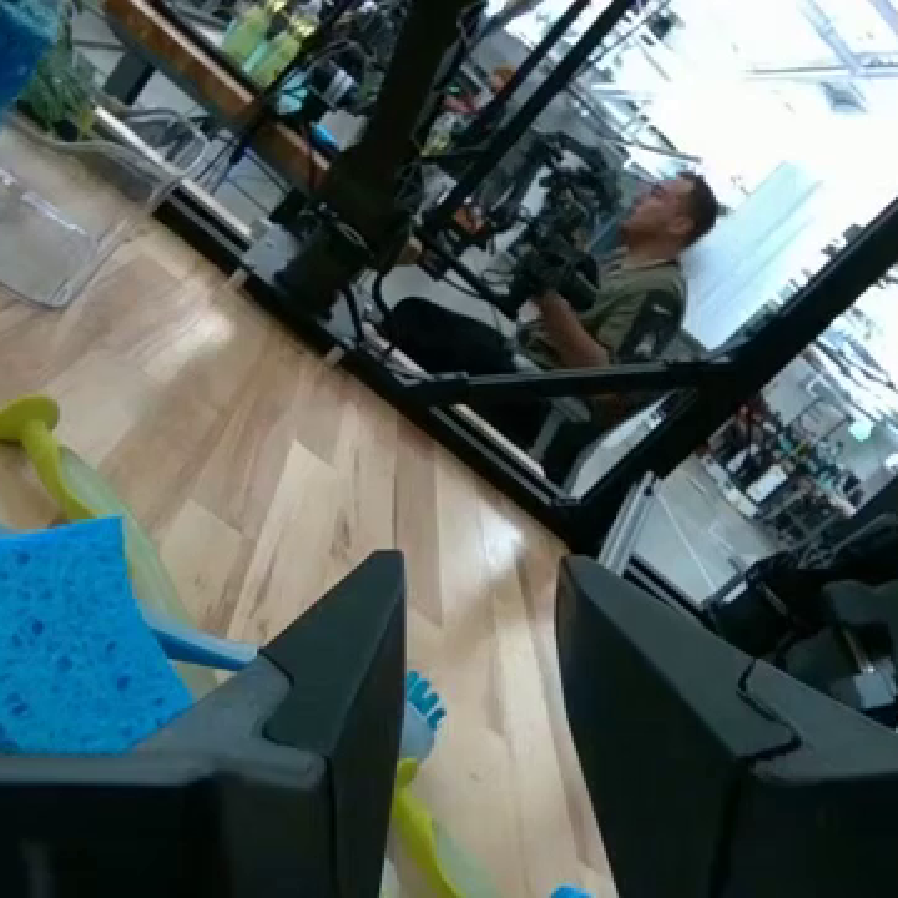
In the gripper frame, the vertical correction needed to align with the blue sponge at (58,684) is 9.0 cm down.
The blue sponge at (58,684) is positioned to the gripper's left.
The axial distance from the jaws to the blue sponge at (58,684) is 10.3 cm.
